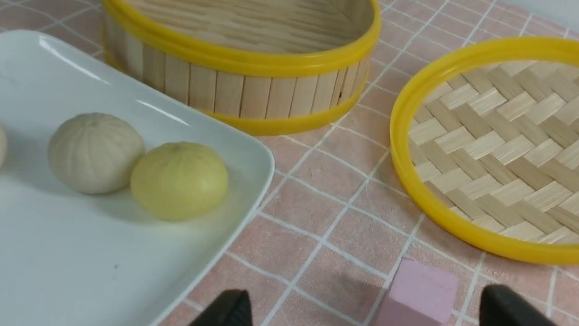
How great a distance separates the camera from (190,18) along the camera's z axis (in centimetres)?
48.0

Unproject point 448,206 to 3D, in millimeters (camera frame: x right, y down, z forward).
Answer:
(113, 30, 386)

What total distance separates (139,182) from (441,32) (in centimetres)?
40.4

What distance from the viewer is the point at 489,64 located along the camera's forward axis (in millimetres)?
478

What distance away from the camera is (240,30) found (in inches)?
18.93

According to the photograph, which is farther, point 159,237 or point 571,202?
point 571,202

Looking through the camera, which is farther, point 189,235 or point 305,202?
point 305,202

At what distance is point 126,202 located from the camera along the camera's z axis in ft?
1.149

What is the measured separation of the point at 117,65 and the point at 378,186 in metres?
0.215

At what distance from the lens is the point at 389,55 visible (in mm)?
549

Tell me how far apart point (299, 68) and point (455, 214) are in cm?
14.8

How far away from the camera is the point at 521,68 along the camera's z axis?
46.8 centimetres

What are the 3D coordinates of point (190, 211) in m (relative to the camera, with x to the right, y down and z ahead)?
(-0.056, 0.028, 0.326)

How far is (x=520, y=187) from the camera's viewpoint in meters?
0.402

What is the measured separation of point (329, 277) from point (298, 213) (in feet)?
0.173

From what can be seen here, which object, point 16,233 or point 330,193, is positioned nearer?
point 16,233

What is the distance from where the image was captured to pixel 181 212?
0.325 meters

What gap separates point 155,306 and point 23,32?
0.247 metres

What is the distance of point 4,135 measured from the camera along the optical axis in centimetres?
35.0

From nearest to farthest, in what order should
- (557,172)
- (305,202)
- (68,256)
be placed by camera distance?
(68,256) < (305,202) < (557,172)

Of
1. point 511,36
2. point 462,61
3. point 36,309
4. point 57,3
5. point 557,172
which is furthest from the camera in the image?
point 511,36

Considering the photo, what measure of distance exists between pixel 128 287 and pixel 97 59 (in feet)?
0.622

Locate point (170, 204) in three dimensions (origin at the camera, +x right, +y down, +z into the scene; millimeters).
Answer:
(-67, 23, 322)
